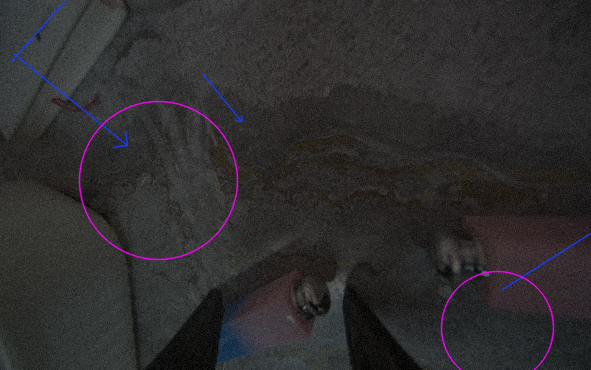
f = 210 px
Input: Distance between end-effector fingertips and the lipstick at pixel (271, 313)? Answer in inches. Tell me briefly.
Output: The Euclidean distance from the gripper fingertips to the lipstick at pixel (271, 313) is 0.3 inches.
